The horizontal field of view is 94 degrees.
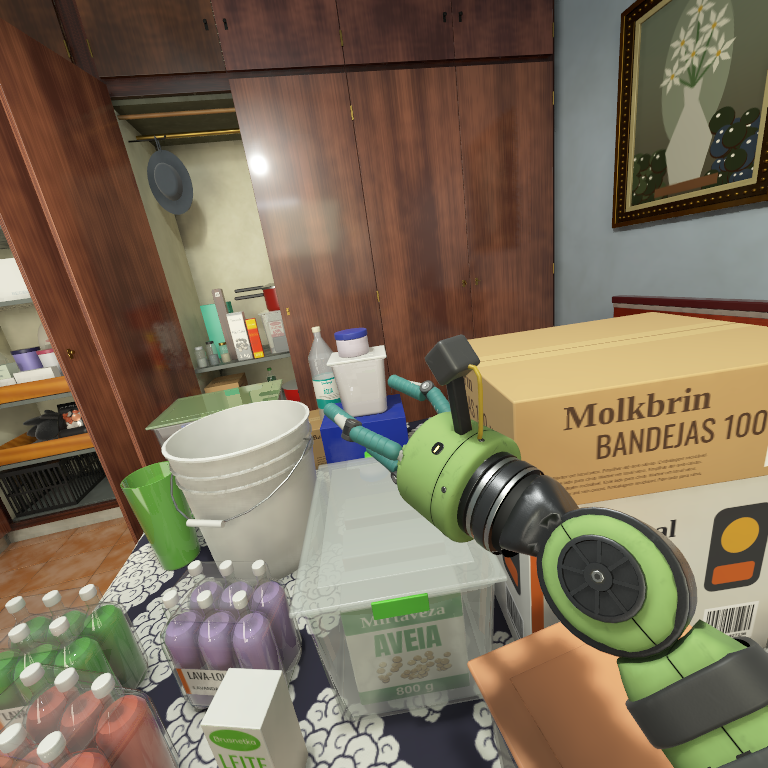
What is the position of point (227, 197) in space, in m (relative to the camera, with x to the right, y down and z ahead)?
(-0.982, -1.171, 2.256)

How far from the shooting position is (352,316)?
6.728 ft

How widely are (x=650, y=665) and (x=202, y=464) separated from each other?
0.70 meters

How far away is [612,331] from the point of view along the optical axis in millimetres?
635

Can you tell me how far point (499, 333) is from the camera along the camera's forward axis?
227.1 centimetres

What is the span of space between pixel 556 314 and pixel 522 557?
2162mm

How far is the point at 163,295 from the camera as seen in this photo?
5.785ft

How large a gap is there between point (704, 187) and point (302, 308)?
1803 millimetres

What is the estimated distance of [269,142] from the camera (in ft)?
5.73

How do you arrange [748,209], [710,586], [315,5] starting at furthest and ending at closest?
[315,5] > [748,209] > [710,586]

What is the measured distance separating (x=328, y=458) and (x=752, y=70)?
182.4 centimetres

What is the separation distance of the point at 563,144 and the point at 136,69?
2122 millimetres

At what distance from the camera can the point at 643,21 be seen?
144.6cm

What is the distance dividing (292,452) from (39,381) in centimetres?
194.2

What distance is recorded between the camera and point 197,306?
2.32 metres

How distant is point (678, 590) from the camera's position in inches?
6.16

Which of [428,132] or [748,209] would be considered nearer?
[748,209]

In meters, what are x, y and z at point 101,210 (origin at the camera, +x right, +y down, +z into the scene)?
(-1.140, -0.700, 1.450)

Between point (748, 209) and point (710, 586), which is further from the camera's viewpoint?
point (748, 209)

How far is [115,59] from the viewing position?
61.06 inches

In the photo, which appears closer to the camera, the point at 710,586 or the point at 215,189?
the point at 710,586

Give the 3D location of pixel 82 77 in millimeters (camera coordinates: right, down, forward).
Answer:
(-1206, -1226, 1437)

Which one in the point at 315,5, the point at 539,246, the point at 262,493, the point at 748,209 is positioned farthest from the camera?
the point at 539,246
